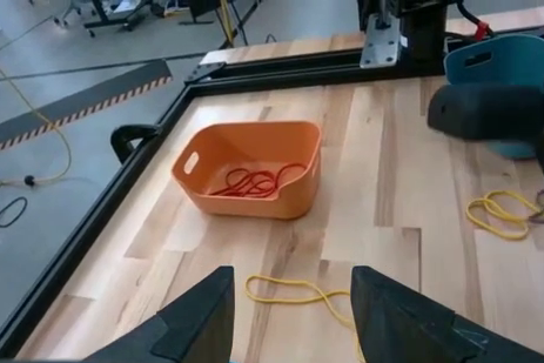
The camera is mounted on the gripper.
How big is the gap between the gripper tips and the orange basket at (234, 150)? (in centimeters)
37.5 centimeters

